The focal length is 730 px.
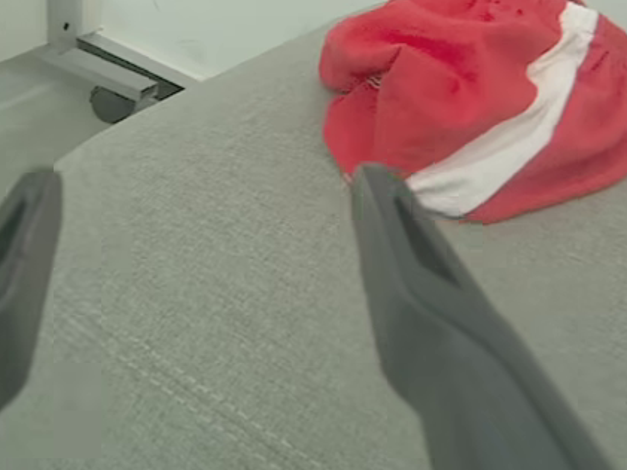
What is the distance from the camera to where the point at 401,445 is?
26.9cm

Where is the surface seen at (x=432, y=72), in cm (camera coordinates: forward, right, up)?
(33.2, 5.3, 7.4)

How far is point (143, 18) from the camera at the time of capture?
103.7 cm

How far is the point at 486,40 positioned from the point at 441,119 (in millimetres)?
46

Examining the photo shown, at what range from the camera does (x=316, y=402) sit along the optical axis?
0.921 ft

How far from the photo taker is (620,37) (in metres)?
0.413

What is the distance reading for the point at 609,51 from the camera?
1.300 feet

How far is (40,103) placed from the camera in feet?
3.708

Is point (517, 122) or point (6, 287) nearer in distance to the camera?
point (6, 287)

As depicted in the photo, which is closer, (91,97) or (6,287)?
(6,287)

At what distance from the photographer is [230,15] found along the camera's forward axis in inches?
37.79

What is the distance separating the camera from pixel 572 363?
299mm

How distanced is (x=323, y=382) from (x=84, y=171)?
0.171m

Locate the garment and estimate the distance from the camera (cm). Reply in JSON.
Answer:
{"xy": [495, 92], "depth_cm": 33.7}

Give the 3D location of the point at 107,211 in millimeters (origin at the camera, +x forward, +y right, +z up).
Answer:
(340, -100, 11)

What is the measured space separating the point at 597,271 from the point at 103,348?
0.705ft

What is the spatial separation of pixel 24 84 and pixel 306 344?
0.990m

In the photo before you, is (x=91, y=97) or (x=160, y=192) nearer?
(x=160, y=192)
